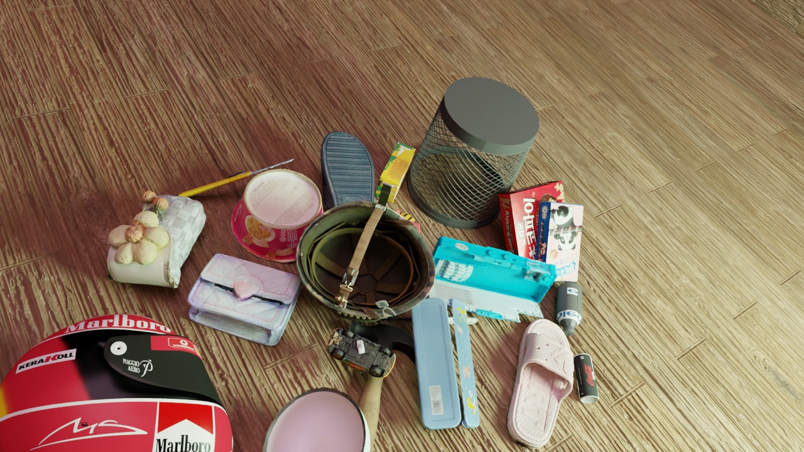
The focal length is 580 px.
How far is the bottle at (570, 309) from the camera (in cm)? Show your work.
Edge pixels: (569, 281), (568, 336)
Physical span ≈ 10.4 cm
Span in pixels = √((569 - 568)² + (336 - 281)²) = 55 px
Depth = focal length · physical span / span in pixels = 580 · 10.4 / 55 = 109.7 cm
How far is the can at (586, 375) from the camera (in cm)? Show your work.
Edge pixels: (582, 353), (589, 403)
Physical span ≈ 9.0 cm
Span in pixels = √((589 - 582)² + (403 - 353)²) = 50 px
Depth = focal length · physical span / span in pixels = 580 · 9.0 / 50 = 104.4 cm
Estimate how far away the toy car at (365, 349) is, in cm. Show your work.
Edge pixels: (328, 337), (393, 367)
Physical span ≈ 11.2 cm
Span in pixels = √((393 - 328)² + (367 - 337)²) = 72 px
Depth = focal length · physical span / span in pixels = 580 · 11.2 / 72 = 90.2 cm
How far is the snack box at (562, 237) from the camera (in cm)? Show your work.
Edge pixels: (562, 202), (555, 281)
Physical span ≈ 15.5 cm
Span in pixels = √((562 - 555)² + (281 - 202)²) = 79 px
Depth = focal length · physical span / span in pixels = 580 · 15.5 / 79 = 113.8 cm
